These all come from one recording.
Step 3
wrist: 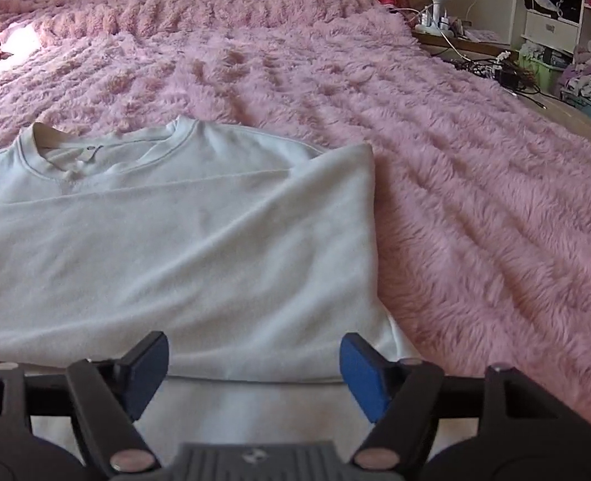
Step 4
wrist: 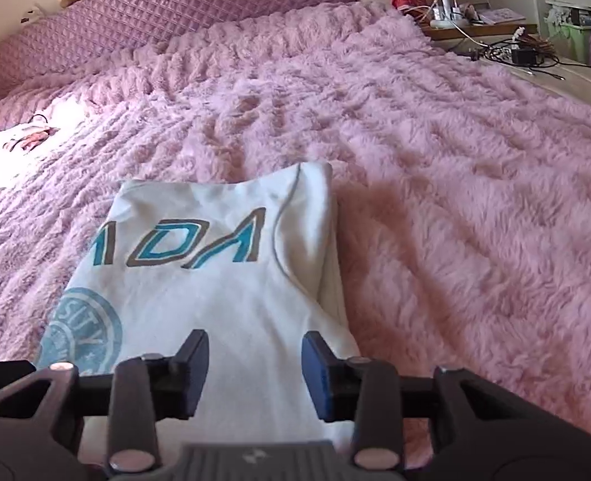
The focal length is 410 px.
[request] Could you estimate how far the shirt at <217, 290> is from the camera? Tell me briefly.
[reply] That's 28.4 centimetres.
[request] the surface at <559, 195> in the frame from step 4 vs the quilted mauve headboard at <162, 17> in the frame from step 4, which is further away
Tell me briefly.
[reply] My answer is the quilted mauve headboard at <162, 17> in the frame from step 4.
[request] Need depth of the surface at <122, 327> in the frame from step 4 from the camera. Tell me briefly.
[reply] 27.4 centimetres.
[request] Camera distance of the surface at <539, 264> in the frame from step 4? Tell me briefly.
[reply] Its depth is about 25.3 centimetres.
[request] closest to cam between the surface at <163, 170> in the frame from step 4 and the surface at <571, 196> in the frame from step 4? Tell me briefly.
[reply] That's the surface at <571, 196> in the frame from step 4.
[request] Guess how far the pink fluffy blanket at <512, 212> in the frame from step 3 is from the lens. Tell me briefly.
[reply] It's 30.4 centimetres away.
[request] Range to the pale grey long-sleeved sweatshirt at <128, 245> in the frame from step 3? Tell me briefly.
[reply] The depth is 25.0 centimetres.
